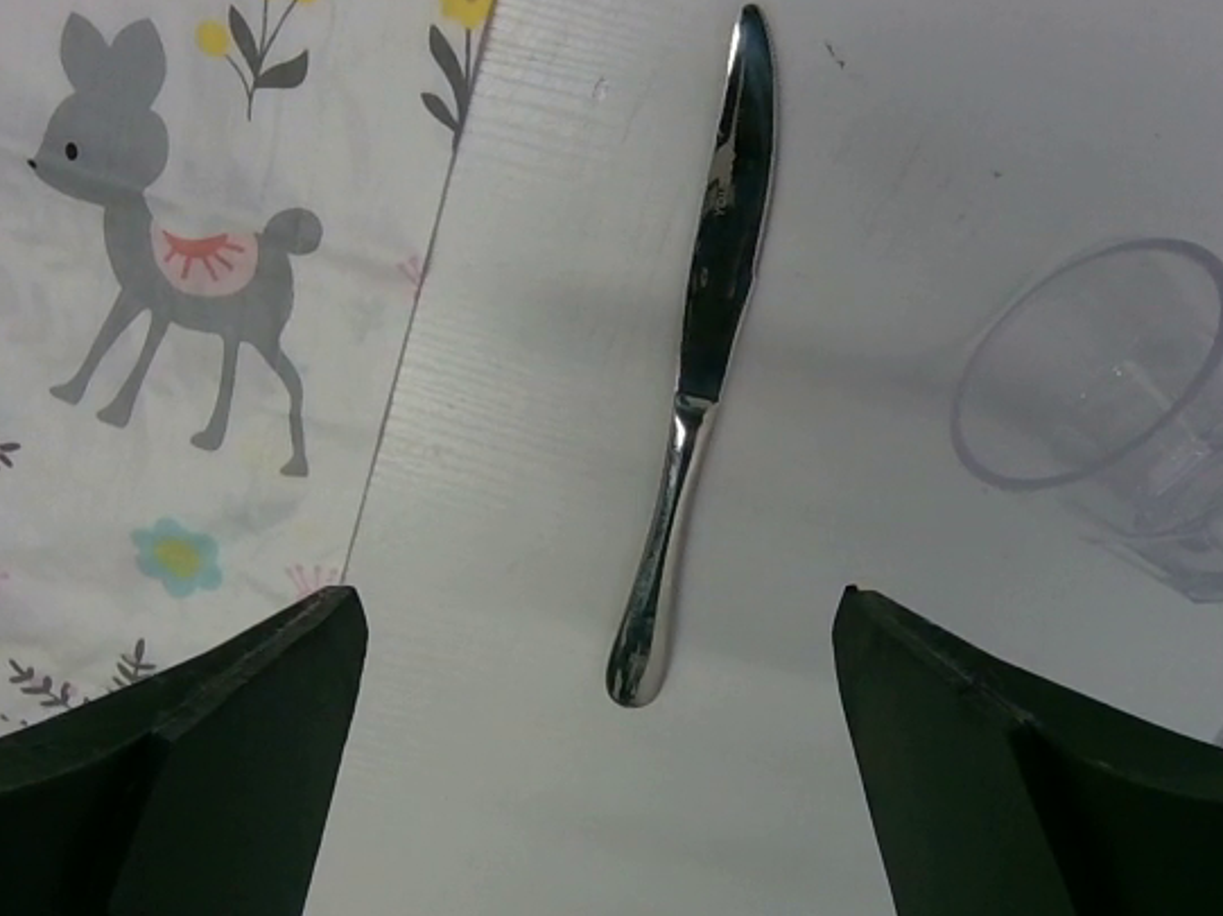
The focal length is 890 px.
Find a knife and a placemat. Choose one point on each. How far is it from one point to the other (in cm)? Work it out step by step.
Knife: pixel (704, 329), depth ≈ 22.4 cm
Placemat: pixel (105, 510), depth ≈ 25.6 cm
Gap across the image ≈ 17.5 cm
Depth gap = 25.6 - 22.4 = 3.2 cm
Distance = sqrt(gap across the image^2 + depth gap^2) = sqrt(17.5^2 + 3.2^2) = 17.8 cm
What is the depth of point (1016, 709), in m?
0.089
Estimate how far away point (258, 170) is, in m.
0.216
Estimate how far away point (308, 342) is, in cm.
23.3
